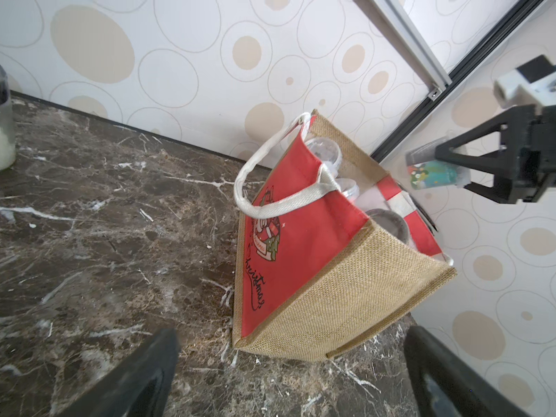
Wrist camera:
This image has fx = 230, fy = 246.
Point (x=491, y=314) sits 54 cm from the camera.
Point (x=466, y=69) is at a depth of 62 cm.
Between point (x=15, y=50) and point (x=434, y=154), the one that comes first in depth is point (x=434, y=154).
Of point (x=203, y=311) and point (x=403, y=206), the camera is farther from point (x=403, y=206).
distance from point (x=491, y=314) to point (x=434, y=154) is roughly 52 cm
